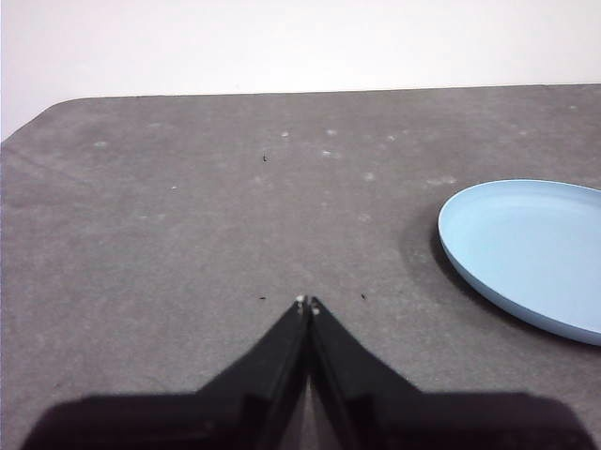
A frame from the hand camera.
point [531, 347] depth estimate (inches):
10.7
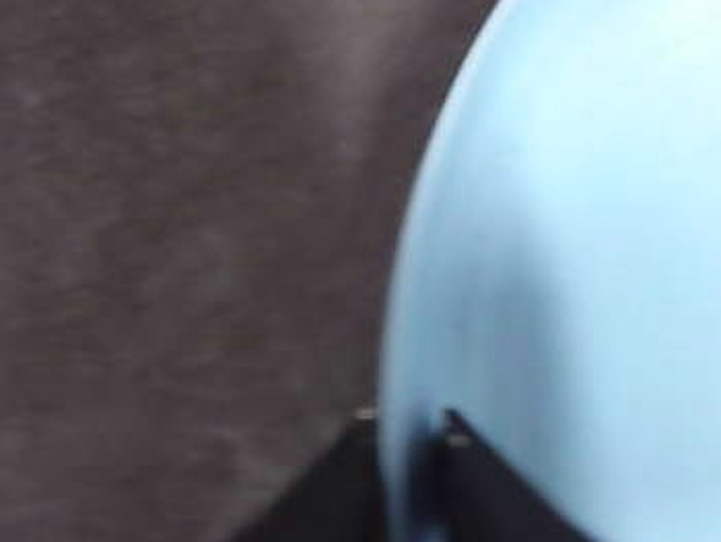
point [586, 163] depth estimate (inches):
6.3
